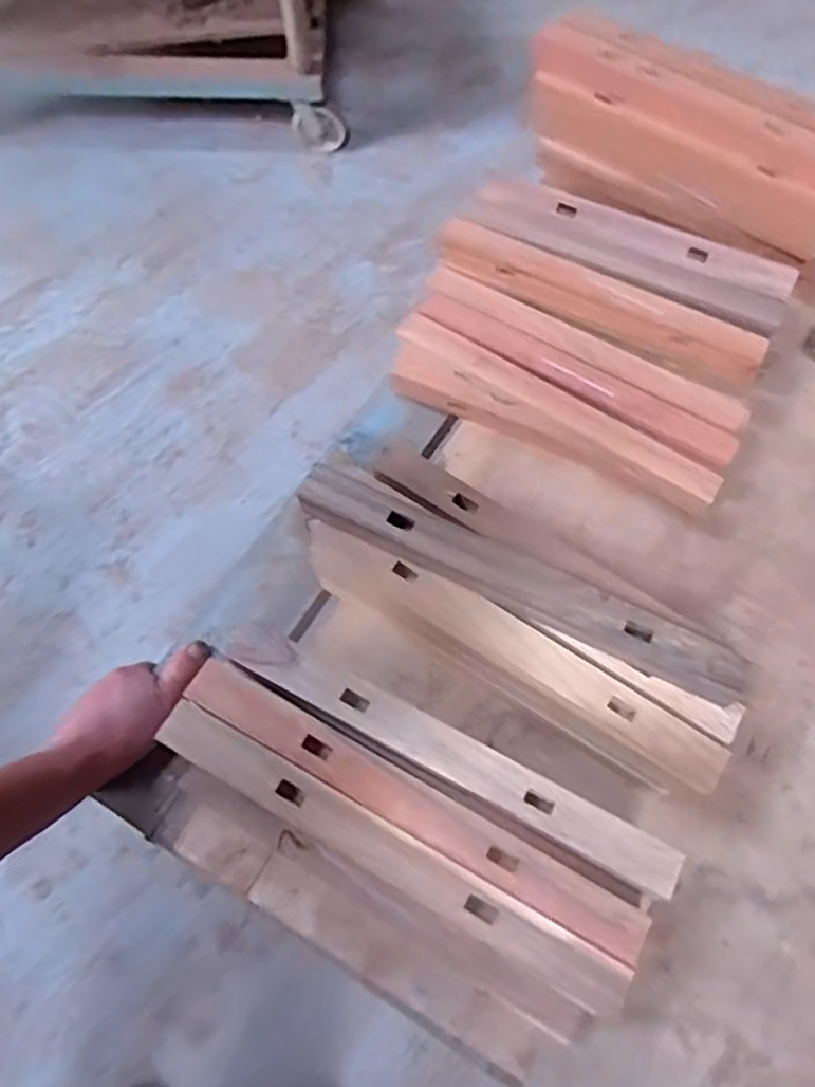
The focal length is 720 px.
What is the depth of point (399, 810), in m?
0.46
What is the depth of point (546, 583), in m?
0.49
